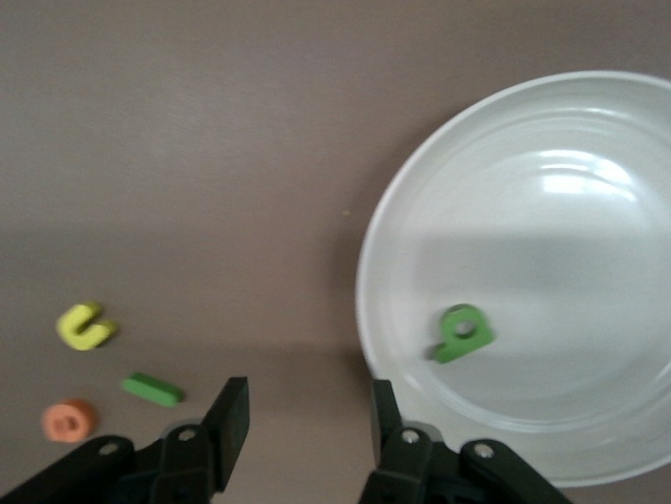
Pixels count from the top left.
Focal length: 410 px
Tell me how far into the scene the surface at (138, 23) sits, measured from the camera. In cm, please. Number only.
20.5
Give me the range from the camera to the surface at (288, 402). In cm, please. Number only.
23.5
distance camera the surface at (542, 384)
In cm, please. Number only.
21.8
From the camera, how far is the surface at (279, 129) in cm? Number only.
20.9
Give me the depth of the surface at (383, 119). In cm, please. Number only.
20.5
